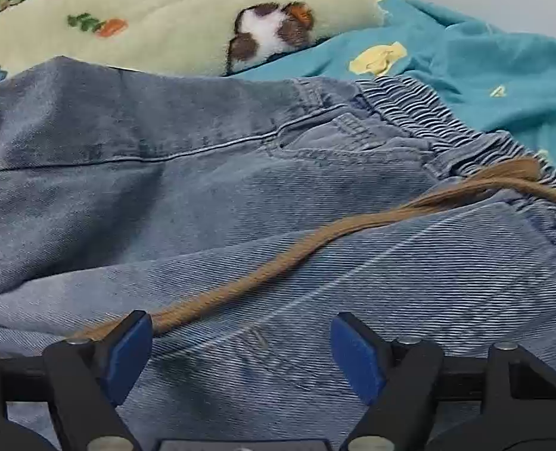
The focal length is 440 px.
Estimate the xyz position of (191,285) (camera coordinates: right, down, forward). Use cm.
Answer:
(-3.1, 2.2, 16.0)

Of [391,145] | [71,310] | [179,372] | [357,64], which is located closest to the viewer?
[179,372]

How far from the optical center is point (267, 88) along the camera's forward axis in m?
0.298

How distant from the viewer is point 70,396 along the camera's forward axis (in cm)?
6.8

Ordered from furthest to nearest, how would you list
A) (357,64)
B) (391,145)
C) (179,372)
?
1. (357,64)
2. (391,145)
3. (179,372)

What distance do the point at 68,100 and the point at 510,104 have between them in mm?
320

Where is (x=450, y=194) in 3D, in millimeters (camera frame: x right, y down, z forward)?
(77, -13, 187)

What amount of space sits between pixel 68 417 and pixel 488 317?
13.6 cm

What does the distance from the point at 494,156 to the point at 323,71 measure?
0.243 m

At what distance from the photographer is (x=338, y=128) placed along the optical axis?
271 millimetres

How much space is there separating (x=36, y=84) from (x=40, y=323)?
0.154 meters

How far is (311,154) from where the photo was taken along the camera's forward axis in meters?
0.240

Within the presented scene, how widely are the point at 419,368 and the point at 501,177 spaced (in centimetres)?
13.8

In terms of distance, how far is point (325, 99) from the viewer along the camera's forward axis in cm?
29.6

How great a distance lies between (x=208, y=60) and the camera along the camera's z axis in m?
0.435

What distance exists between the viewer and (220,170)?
0.821ft

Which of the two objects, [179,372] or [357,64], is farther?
[357,64]

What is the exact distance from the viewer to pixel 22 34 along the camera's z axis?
454 mm

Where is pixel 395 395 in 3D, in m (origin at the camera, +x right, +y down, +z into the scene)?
(0.021, 0.030, 0.073)

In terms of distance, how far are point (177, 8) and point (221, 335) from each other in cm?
44.1

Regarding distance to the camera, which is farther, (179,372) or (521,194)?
(521,194)

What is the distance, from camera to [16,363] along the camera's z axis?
7.8 cm

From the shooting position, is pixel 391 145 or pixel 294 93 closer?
pixel 391 145
